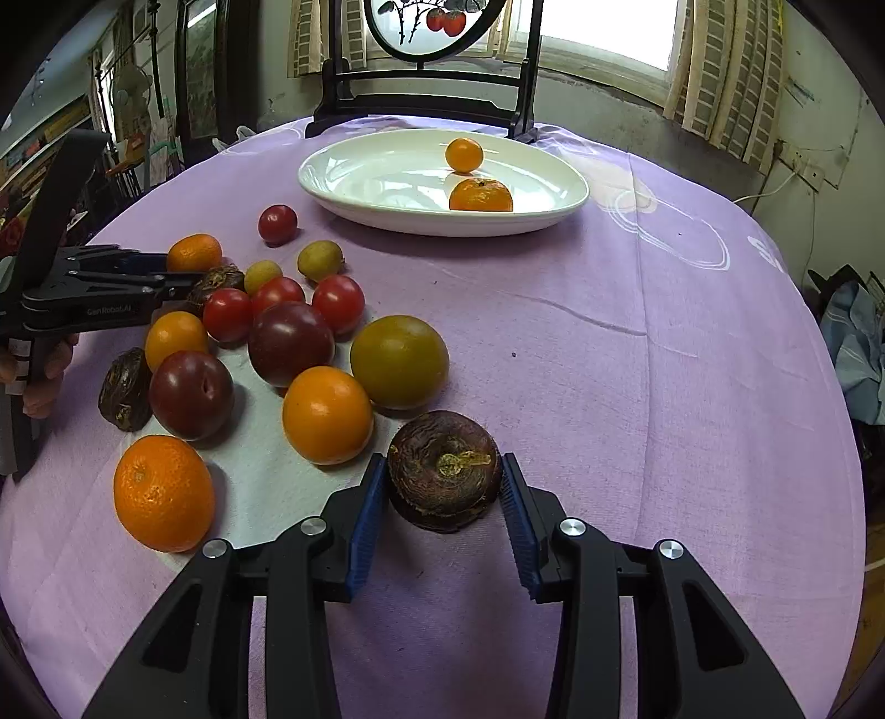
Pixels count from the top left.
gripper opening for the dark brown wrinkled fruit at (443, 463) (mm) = 36
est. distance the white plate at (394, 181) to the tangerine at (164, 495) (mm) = 301
